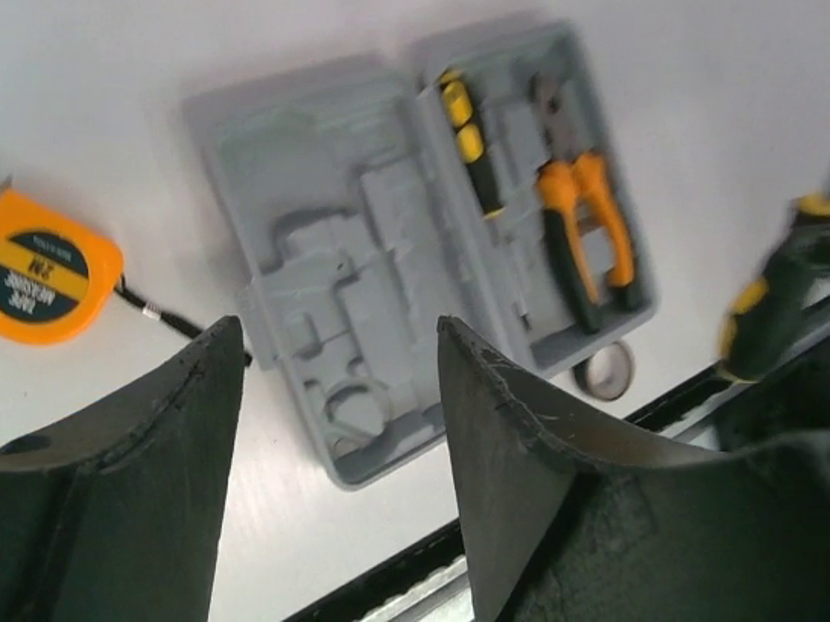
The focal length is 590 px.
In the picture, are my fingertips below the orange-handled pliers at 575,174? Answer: Yes
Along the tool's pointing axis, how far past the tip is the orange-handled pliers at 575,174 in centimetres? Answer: 19.4 cm
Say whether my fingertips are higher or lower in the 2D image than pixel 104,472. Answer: Higher
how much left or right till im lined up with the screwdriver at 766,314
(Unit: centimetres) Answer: Right by 16.3 cm
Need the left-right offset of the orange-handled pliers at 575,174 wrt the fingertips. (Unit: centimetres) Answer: Right by 14.5 cm
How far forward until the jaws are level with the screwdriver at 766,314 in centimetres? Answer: 4.5 cm
